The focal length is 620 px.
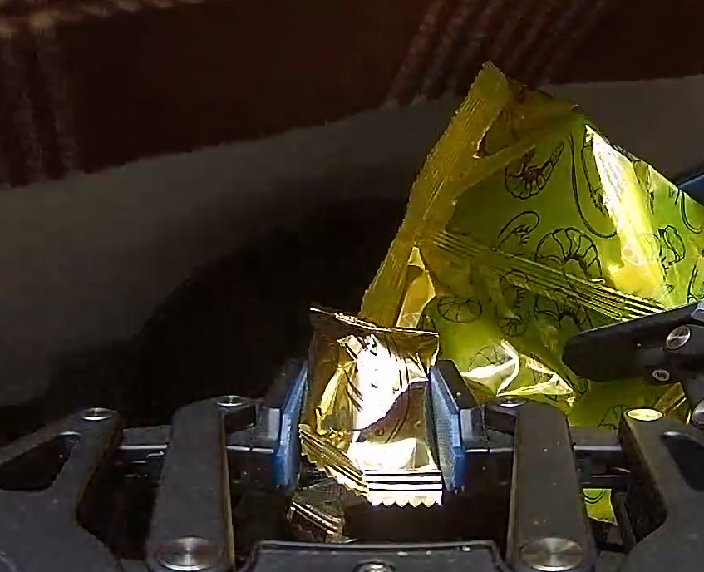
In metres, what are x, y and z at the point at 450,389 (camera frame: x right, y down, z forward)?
(0.020, 0.022, 0.127)

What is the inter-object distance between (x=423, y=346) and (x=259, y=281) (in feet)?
0.679

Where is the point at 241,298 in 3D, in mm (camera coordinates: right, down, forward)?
(-64, 7, 357)

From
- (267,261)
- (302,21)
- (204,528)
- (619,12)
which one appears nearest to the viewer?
(204,528)

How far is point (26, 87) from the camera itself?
160 mm

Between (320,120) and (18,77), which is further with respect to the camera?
(320,120)

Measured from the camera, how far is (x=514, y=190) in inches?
8.03

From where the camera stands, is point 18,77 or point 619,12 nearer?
point 18,77

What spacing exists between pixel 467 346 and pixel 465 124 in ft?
0.272

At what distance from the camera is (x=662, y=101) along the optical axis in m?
0.325

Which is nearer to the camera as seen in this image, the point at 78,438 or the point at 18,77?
the point at 78,438

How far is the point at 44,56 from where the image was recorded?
0.500 feet

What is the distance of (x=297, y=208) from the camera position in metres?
0.342

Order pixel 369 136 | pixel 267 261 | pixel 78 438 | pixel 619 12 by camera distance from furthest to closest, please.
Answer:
pixel 267 261 → pixel 369 136 → pixel 619 12 → pixel 78 438

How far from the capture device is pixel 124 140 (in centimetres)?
20.1

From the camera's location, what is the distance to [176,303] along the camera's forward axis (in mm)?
326

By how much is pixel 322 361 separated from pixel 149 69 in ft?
0.339

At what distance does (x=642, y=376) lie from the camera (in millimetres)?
156

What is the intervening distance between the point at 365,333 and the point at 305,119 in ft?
0.341

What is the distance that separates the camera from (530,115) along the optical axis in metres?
0.213

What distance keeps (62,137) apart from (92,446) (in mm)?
136

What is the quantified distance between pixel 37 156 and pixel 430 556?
18.5 cm

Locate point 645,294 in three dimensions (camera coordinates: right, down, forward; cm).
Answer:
(8.7, 0.4, 17.0)
